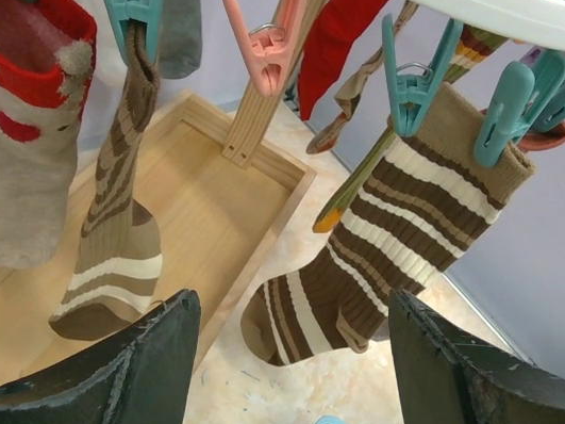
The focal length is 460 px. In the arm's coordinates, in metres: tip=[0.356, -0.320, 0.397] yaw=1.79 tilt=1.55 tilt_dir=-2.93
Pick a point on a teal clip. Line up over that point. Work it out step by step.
Teal clip: at (412, 87)
Spot straight below the gripper: below the picture
Error right in the picture: about 0.049 m
Error up in the picture: about 0.110 m
Picture right, in the arm's axes = (cos(yaw), sin(yaw)) = (cos(1.79), sin(1.79)) = (-0.217, 0.976)
Picture up, in the arm's axes = (-sin(yaw), cos(yaw)) = (-0.976, -0.217)
Move = error right * picture right + error up * picture up = 0.049 * (-0.217, 0.976) + 0.110 * (-0.976, -0.217) = (-0.118, 0.024) m
Goal = tip + move = (0.356, -0.320) + (-0.118, 0.024) = (0.238, -0.296) m
Distance to move = sqrt((-0.118)^2 + 0.024^2) = 0.120 m
Lined up to begin with (within 0.02 m)? 0.120 >= 0.02, so no
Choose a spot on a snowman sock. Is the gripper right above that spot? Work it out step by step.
Snowman sock: at (17, 45)
Spot straight below the gripper: below the picture
Error right in the picture: about -0.120 m
Error up in the picture: about 0.107 m
Picture right, in the arm's axes = (cos(yaw), sin(yaw)) = (cos(1.79), sin(1.79)) = (-0.217, 0.976)
Picture up, in the arm's axes = (-sin(yaw), cos(yaw)) = (-0.976, -0.217)
Move = error right * picture right + error up * picture up = -0.120 * (-0.217, 0.976) + 0.107 * (-0.976, -0.217) = (-0.078, -0.140) m
Goal = tip + move = (0.356, -0.320) + (-0.078, -0.140) = (0.278, -0.460) m
Distance to move = sqrt((-0.078)^2 + (-0.140)^2) = 0.160 m
Lined up (within 0.02 m)? 0.160 >= 0.02, so no
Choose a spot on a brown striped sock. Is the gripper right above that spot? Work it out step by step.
Brown striped sock: at (430, 199)
Spot straight below the gripper: below the picture
Error right in the picture: about 0.095 m
Error up in the picture: about 0.106 m
Picture right, in the arm's axes = (cos(yaw), sin(yaw)) = (cos(1.79), sin(1.79)) = (-0.217, 0.976)
Picture up, in the arm's axes = (-sin(yaw), cos(yaw)) = (-0.976, -0.217)
Move = error right * picture right + error up * picture up = 0.095 * (-0.217, 0.976) + 0.106 * (-0.976, -0.217) = (-0.124, 0.070) m
Goal = tip + move = (0.356, -0.320) + (-0.124, 0.070) = (0.232, -0.250) m
Distance to move = sqrt((-0.124)^2 + 0.070^2) = 0.142 m
Lined up (within 0.02 m)? 0.142 >= 0.02, so no
